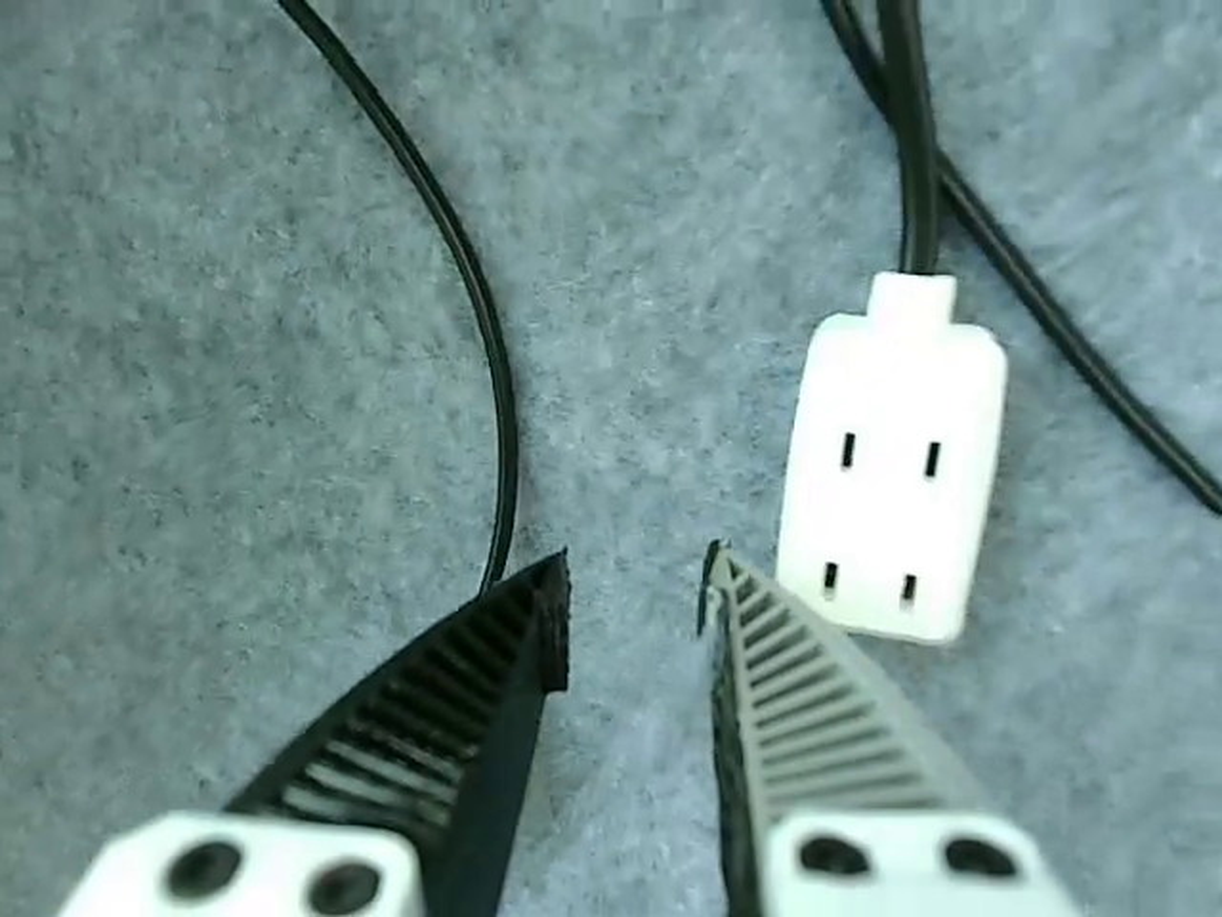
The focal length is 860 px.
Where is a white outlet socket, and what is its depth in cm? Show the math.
Location: (892, 474)
Opposite edges: (862, 631), (925, 275)
Size in the image = √((925 - 862)² + (631 - 275)²) = 362 px
True size ≈ 5.4 cm
Distance = focal length × true size / size in the image = 860 × 5.4 / 362 = 12.8 cm
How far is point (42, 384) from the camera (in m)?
0.196
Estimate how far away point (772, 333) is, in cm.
14.8
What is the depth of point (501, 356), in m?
0.159
